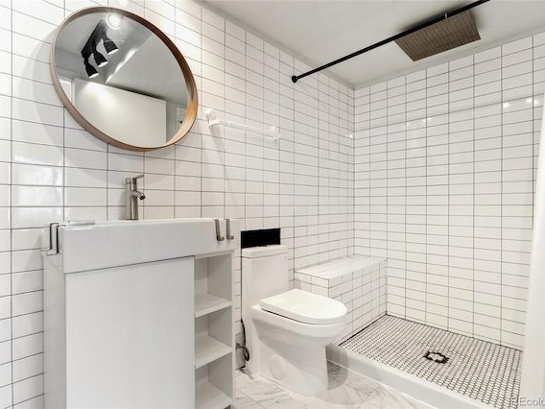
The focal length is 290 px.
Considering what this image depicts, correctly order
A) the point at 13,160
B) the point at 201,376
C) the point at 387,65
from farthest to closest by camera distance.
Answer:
the point at 387,65 → the point at 201,376 → the point at 13,160

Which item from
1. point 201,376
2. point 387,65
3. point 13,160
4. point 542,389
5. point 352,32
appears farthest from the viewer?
point 387,65

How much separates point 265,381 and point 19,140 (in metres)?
1.80

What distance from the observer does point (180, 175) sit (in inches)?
63.5

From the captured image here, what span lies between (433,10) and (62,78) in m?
2.15

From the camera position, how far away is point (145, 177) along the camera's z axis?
4.83 ft

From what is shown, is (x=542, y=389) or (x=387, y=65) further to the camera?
(x=387, y=65)

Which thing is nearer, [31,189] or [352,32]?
[31,189]

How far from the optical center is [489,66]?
7.32 ft

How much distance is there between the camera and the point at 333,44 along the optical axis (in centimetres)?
224

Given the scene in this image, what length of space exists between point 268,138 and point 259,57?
0.58 metres

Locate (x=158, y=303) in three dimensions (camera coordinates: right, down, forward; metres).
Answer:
(-0.46, 0.40, 1.14)

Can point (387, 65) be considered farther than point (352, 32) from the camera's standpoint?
Yes

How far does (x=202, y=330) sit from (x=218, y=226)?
65 cm

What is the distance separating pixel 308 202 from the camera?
2.41 m

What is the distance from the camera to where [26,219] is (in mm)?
1141

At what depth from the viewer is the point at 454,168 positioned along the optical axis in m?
2.39

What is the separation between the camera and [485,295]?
2.24 meters

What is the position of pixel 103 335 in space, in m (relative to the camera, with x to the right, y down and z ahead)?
(-0.60, 0.46, 1.00)

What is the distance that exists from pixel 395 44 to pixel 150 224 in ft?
7.32

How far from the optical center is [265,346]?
1821 mm

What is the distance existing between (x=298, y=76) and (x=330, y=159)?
785 millimetres

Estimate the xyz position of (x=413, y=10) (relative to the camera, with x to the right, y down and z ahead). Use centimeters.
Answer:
(90, -124, 185)
